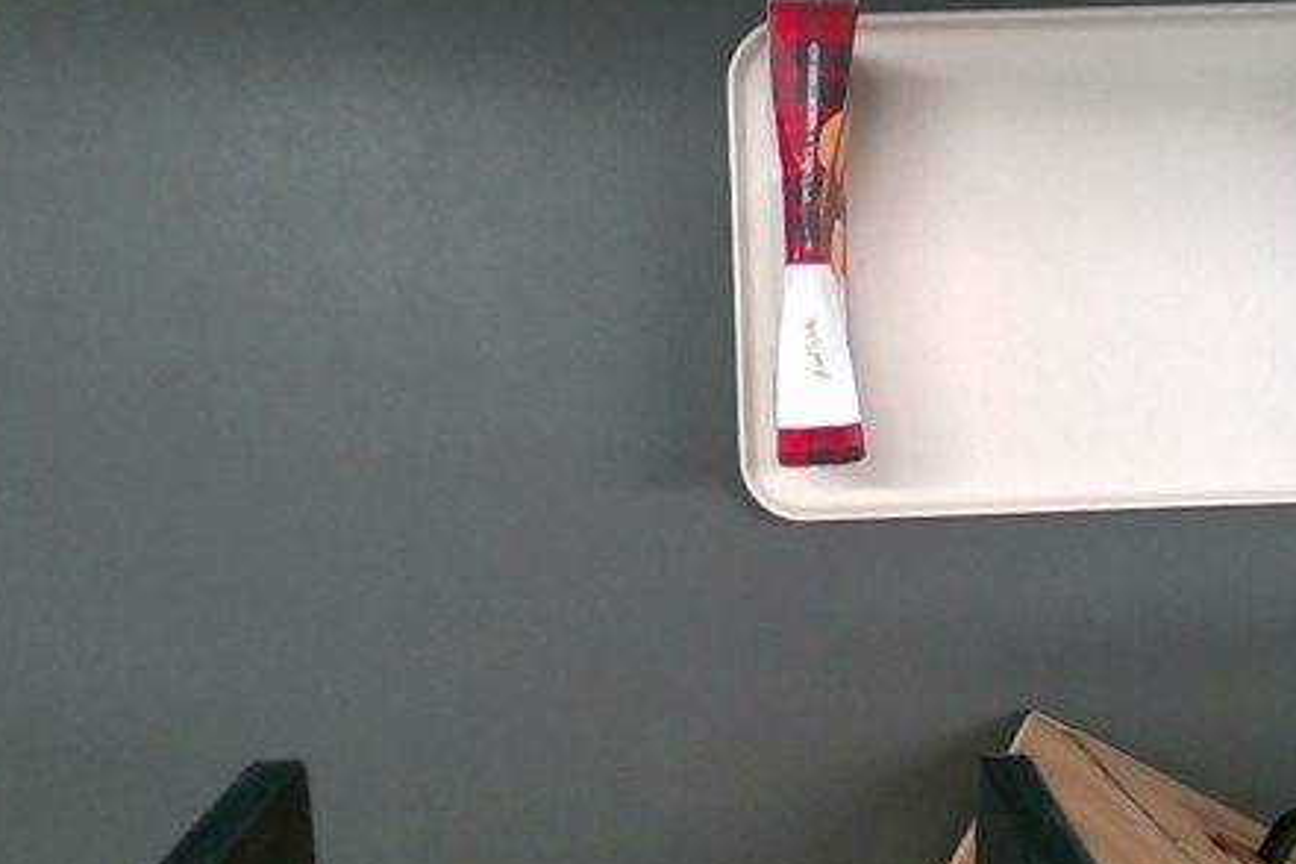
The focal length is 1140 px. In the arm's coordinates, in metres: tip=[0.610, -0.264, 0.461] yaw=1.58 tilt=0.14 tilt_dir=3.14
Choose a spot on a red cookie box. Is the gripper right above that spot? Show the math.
Red cookie box: pixel (815, 242)
Going straight down, the gripper lands at: (692, 480)
Offset right in the picture: about 0.057 m
Offset up in the picture: about 0.113 m
Picture right, in the arm's axes = (cos(yaw), sin(yaw)) = (cos(1.58), sin(1.58)) = (-0.009, 1.000)
Picture up, in the arm's axes = (-sin(yaw), cos(yaw)) = (-1.000, -0.009)
Move = offset right * picture right + offset up * picture up = 0.057 * (-0.009, 1.000) + 0.113 * (-1.000, -0.009) = (-0.114, 0.056) m
Target = tip + move = (0.610, -0.264) + (-0.114, 0.056) = (0.496, -0.208) m
Length of the move = sqrt((-0.114)^2 + 0.056^2) = 0.127 m
Lined up (within 0.02 m)? 0.127 >= 0.02, so no
